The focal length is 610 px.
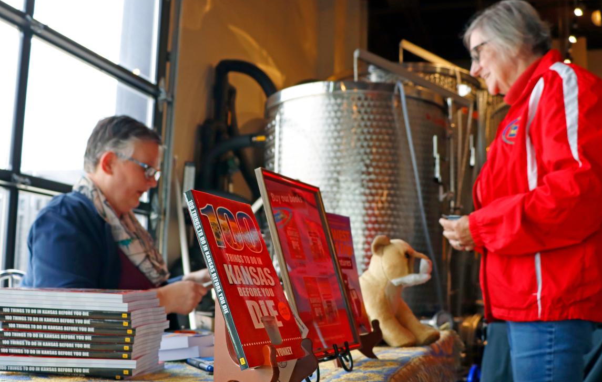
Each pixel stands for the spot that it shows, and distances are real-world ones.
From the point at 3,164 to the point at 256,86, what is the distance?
2.25 meters

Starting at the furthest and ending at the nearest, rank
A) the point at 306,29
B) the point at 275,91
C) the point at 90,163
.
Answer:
the point at 306,29, the point at 275,91, the point at 90,163

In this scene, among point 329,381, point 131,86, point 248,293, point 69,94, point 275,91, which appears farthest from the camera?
point 275,91

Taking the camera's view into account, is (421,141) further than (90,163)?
Yes

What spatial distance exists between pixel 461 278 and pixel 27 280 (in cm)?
235

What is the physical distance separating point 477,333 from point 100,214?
227 centimetres

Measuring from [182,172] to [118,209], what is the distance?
136 cm

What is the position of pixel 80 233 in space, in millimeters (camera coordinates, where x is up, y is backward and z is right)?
(-128, -1826, -664)

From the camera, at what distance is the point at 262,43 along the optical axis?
457 centimetres

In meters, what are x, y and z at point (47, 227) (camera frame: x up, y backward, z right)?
(-0.11, -1.78, -0.74)

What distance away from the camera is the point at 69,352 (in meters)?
1.17

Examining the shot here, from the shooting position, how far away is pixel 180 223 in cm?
339

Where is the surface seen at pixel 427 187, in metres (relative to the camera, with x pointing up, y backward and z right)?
(0.01, -2.88, 0.60)

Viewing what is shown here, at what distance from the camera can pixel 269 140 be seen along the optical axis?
10.5 feet

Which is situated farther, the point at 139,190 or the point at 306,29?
the point at 306,29

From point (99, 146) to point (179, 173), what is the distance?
1362mm

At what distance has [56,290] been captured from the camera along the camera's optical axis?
120 cm

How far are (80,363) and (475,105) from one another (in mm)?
3479

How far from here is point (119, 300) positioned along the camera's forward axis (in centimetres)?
116

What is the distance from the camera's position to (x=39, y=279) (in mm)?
1709

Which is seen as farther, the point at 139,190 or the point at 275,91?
the point at 275,91

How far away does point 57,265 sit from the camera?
172cm

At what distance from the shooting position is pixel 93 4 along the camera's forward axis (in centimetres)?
298
